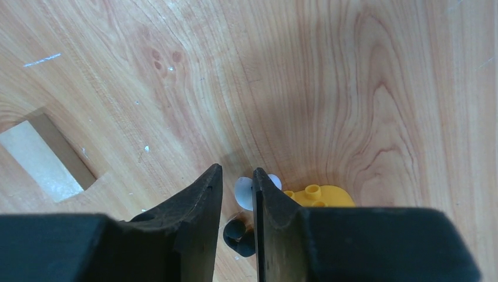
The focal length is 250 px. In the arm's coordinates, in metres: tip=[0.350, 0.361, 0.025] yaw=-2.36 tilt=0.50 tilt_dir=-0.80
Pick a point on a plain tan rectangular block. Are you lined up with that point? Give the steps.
Plain tan rectangular block: at (33, 141)
Going straight down, the gripper lands at: (236, 164)
Offset right in the picture: about -0.113 m
Offset up in the picture: about 0.020 m
Picture right, in the arm's axes = (cos(yaw), sin(yaw)) = (cos(-2.36), sin(-2.36)) = (-0.710, -0.704)
Picture up, in the arm's axes = (-sin(yaw), cos(yaw)) = (0.704, -0.710)
Move = offset right * picture right + offset up * picture up = -0.113 * (-0.710, -0.704) + 0.020 * (0.704, -0.710) = (0.094, 0.065) m
New position = tip + move = (0.350, 0.361) + (0.094, 0.065) = (0.444, 0.426) m
Distance to move = sqrt(0.094^2 + 0.065^2) = 0.114 m
Lined up (within 0.02 m)? 0.114 >= 0.02, so no
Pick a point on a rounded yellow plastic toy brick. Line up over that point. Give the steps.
Rounded yellow plastic toy brick: at (327, 195)
Going straight down, the gripper lands at: (236, 164)
Offset right in the picture: about 0.054 m
Offset up in the picture: about -0.017 m
Picture right, in the arm's axes = (cos(yaw), sin(yaw)) = (cos(-2.36), sin(-2.36)) = (-0.710, -0.704)
Picture up, in the arm's axes = (-sin(yaw), cos(yaw)) = (0.704, -0.710)
Move = offset right * picture right + offset up * picture up = 0.054 * (-0.710, -0.704) + (-0.017) * (0.704, -0.710) = (-0.050, -0.026) m
New position = tip + move = (0.350, 0.361) + (-0.050, -0.026) = (0.300, 0.335) m
Distance to move = sqrt((-0.050)^2 + (-0.026)^2) = 0.056 m
Lined up before moving (within 0.02 m)? 0.056 >= 0.02, so no
